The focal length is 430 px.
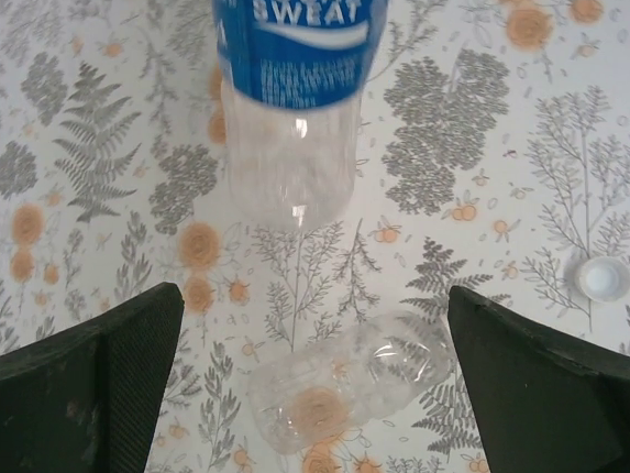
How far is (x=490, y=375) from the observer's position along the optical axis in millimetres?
110

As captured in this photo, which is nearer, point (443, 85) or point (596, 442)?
point (596, 442)

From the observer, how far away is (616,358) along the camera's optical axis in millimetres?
83

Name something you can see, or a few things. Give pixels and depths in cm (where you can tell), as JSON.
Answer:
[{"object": "loose cap", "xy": [601, 279], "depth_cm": 29.0}, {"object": "blue-label bottle", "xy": [293, 85], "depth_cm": 15.1}, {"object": "clear bottle", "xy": [346, 383]}]

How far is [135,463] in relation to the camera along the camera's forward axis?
0.370 feet

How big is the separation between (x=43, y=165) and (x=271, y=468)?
35.8cm

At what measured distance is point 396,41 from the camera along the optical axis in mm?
339

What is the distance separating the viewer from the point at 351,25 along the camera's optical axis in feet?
0.453

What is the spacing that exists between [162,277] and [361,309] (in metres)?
0.180

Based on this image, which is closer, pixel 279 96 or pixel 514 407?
pixel 514 407

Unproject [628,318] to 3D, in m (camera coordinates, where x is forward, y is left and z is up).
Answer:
(0.290, -0.211, -0.055)

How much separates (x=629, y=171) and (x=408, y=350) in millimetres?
197

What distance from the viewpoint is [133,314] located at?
113 millimetres

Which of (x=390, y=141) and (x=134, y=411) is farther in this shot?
(x=390, y=141)

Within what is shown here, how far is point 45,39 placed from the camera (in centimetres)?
43.1

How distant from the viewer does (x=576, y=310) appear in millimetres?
298

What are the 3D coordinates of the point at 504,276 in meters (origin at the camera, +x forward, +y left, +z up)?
(0.311, -0.136, -0.029)

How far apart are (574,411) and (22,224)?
491mm
